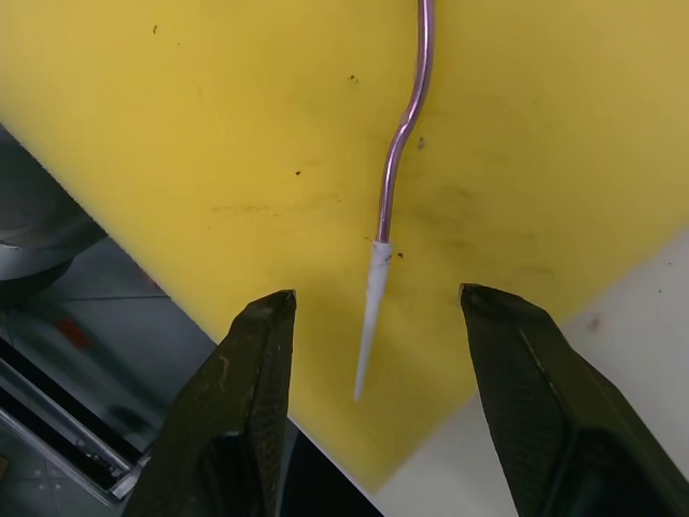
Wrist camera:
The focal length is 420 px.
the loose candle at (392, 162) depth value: 9.9 cm
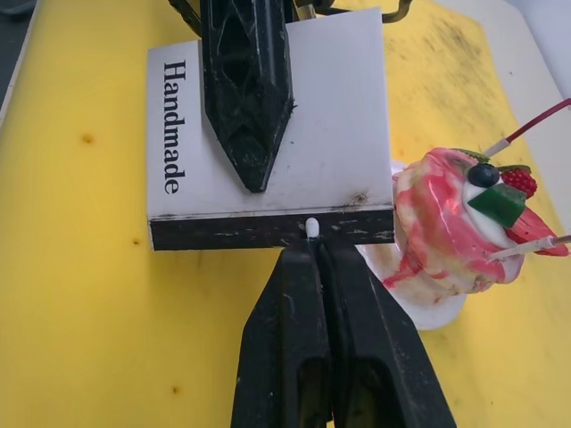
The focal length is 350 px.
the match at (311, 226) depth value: 10.7 cm
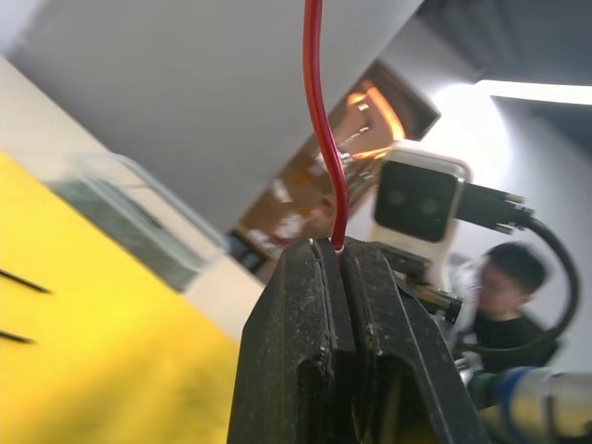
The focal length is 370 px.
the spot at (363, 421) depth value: 6.2 cm
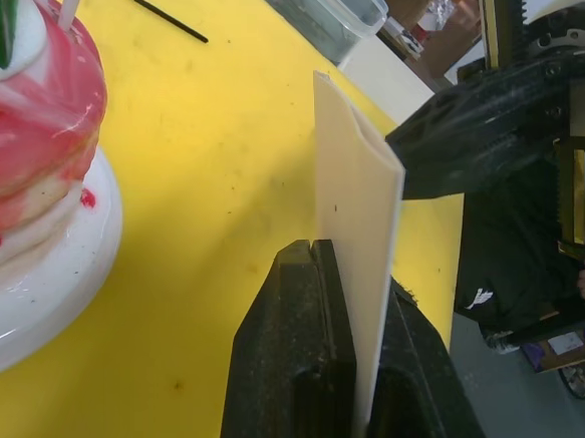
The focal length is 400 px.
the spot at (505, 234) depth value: 87.4 cm
